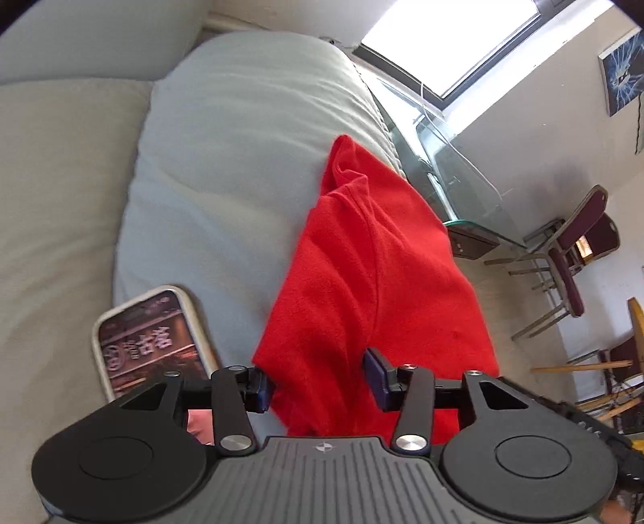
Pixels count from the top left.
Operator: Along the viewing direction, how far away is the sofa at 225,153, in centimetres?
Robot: 24.9 centimetres
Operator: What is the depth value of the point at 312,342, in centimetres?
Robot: 13.5 centimetres
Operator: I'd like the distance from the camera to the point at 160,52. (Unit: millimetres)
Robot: 316 millimetres
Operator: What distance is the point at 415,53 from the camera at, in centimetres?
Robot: 72.0 centimetres
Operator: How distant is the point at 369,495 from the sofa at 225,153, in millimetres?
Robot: 278 millimetres
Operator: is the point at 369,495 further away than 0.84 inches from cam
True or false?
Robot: true
